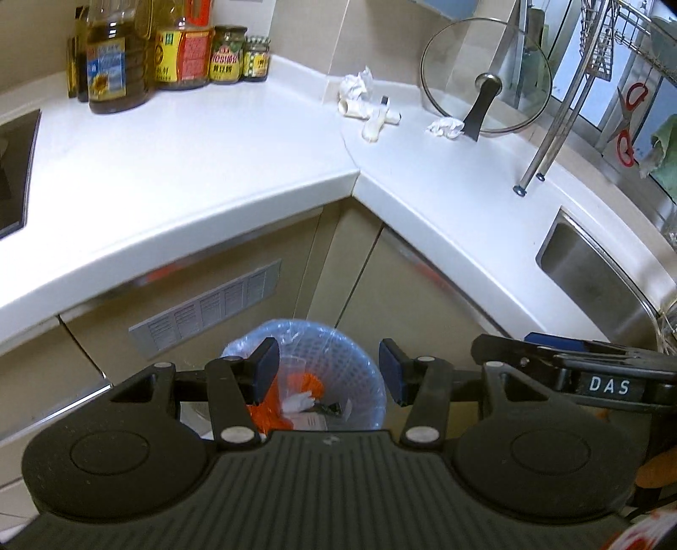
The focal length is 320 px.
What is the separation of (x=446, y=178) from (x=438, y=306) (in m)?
0.194

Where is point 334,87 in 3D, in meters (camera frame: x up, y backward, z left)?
(0.329, -0.513, -0.007)

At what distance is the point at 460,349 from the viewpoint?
388 mm

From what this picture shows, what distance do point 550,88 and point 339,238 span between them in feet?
2.079

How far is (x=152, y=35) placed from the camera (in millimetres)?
382

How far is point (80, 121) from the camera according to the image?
1.132ft

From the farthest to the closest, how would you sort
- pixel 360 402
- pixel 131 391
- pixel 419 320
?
1. pixel 360 402
2. pixel 419 320
3. pixel 131 391

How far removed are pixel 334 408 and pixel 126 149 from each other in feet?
1.713

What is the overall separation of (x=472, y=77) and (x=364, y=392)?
83.7 centimetres

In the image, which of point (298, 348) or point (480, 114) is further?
point (480, 114)

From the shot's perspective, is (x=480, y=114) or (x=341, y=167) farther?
(x=480, y=114)

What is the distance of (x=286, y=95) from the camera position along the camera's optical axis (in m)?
0.543

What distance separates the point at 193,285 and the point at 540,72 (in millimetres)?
921

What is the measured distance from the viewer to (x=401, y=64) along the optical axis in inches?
23.43

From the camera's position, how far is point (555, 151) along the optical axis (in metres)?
0.594

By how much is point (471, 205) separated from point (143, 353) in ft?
1.583

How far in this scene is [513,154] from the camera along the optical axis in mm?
702

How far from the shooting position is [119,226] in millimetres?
230

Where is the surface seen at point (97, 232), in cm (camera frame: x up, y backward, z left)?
(3.0, -21.9, 20.2)

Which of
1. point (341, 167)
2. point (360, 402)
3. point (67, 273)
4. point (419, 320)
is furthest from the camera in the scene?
point (360, 402)

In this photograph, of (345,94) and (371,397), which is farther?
(345,94)

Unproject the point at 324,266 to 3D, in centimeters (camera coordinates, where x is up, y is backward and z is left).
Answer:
(0.1, -54.6, 1.1)

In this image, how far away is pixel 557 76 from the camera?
63.3cm
